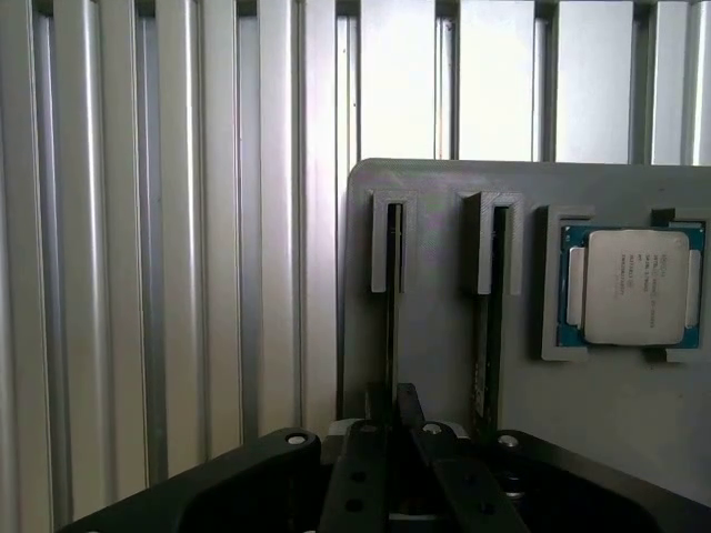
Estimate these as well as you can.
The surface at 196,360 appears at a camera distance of 18 centimeters.
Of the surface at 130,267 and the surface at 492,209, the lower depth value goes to the surface at 492,209.
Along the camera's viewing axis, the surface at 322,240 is 18 centimeters out.
